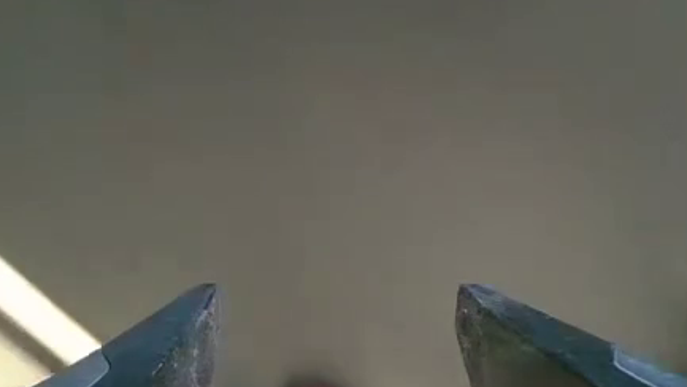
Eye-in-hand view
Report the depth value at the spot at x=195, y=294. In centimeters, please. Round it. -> approx. 10 centimetres
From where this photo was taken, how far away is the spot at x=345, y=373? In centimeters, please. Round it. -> approx. 27 centimetres
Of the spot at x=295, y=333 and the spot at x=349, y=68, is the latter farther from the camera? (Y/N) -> N
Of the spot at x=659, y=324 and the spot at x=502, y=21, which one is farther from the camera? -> the spot at x=659, y=324
